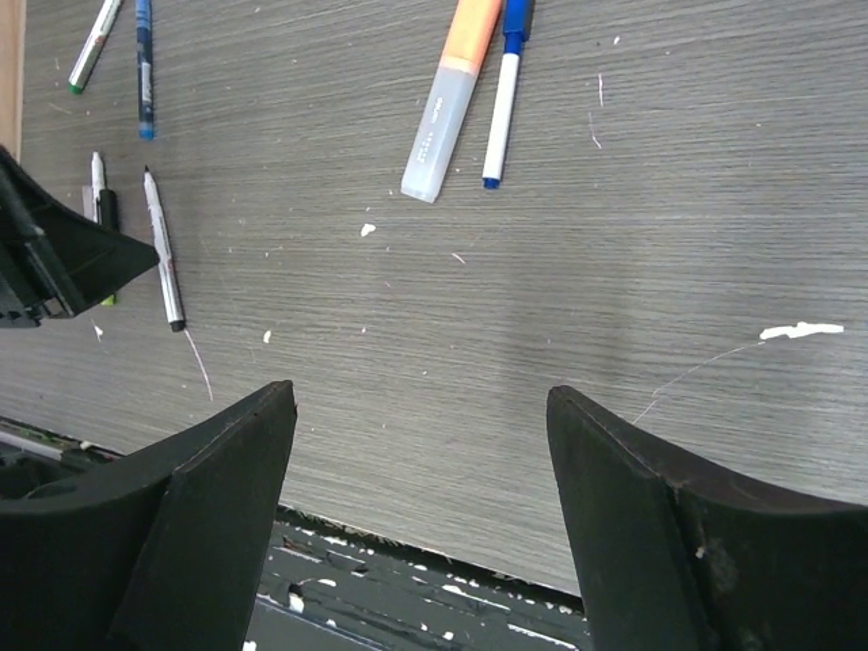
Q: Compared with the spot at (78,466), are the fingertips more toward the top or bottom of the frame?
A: top
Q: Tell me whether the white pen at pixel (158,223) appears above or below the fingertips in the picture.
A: above
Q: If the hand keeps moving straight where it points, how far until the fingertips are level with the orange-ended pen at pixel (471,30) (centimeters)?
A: 22.3 centimeters
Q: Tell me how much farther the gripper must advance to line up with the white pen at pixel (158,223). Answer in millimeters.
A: 246 millimeters
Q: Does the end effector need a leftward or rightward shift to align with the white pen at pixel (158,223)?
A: left
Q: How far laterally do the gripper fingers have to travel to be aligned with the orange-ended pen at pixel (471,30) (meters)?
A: right: 0.026 meters
